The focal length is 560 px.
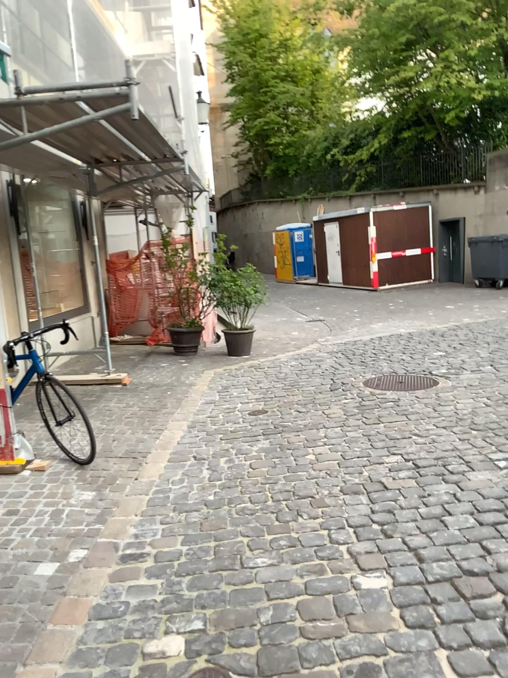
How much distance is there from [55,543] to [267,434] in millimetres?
1854

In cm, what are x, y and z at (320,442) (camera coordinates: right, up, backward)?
(47, -76, -405)

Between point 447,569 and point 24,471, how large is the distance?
270 cm

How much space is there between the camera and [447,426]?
4168 millimetres

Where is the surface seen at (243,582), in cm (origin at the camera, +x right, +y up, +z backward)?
(-5, -107, -245)

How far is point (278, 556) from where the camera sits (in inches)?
104

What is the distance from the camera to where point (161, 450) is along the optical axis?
4.09 m

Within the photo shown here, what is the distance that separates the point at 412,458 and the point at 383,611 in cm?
156

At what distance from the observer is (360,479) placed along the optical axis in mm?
3383

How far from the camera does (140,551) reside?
109 inches

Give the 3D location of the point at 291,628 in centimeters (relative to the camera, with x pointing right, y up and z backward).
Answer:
(14, -111, -214)

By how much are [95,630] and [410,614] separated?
123cm

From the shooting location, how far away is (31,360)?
383 centimetres

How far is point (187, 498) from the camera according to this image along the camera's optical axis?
10.8 ft

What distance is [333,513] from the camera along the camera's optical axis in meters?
2.99

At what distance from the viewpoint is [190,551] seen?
2.73 metres
